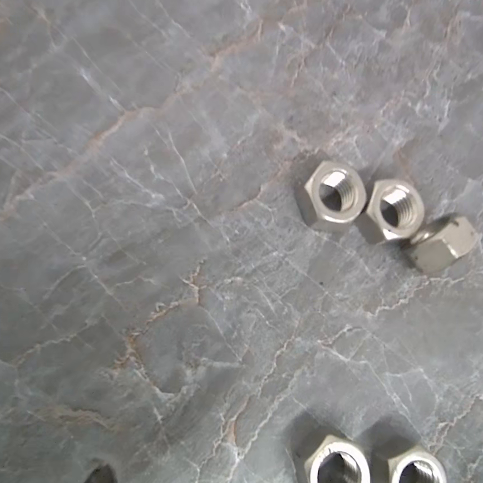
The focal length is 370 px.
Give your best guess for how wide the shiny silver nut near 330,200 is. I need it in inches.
Probably around 1.1 inches.
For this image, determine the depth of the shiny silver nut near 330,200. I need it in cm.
Estimated at 15.6 centimetres.
